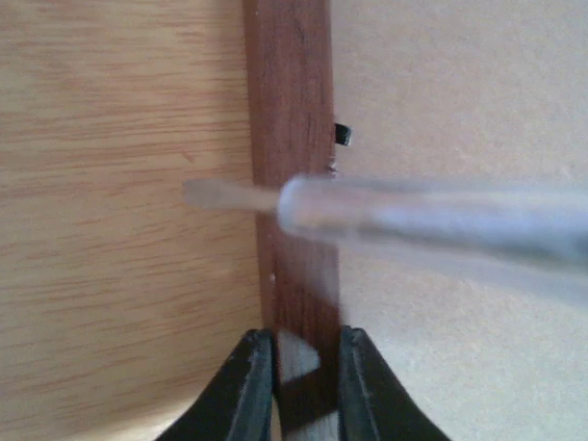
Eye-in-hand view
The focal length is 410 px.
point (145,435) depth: 3.8 inches
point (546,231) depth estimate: 4.0 inches
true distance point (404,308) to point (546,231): 1.6 inches
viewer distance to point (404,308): 4.0 inches
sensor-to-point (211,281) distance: 3.8 inches
